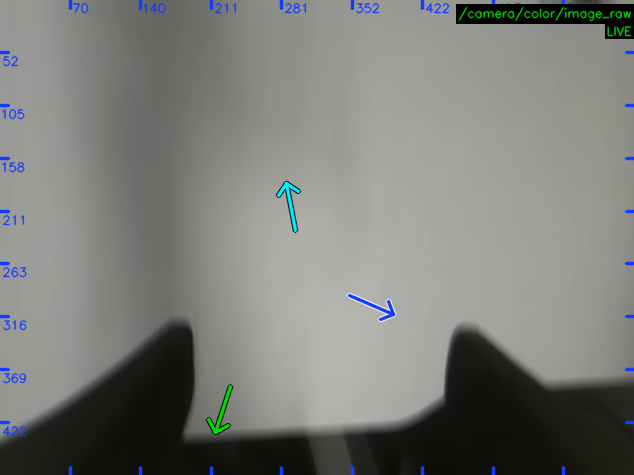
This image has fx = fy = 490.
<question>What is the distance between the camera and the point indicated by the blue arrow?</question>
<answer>Close to 35.2 centimeters.</answer>
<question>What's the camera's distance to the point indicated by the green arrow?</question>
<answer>It's roughly 34.9 centimeters from the lens.</answer>
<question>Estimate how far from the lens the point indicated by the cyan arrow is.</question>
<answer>That's 33.5 centimeters.</answer>
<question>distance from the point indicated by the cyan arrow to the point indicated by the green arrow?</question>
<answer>Roughly 18.4 centimeters in a straight line.</answer>
